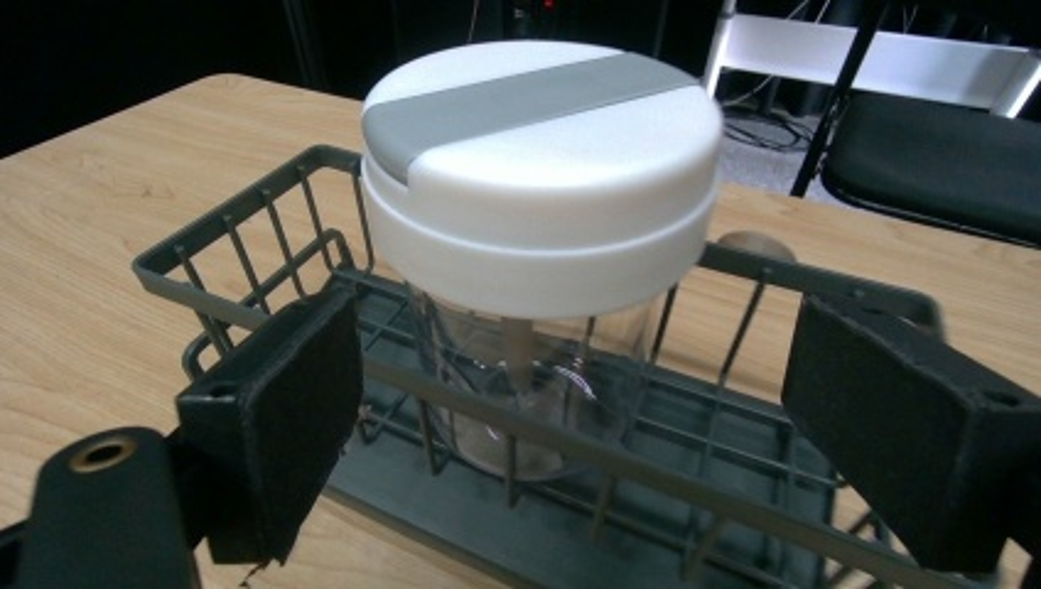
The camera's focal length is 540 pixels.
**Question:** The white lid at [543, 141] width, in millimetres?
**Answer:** 74

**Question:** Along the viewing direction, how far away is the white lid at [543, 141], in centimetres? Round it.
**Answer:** 10

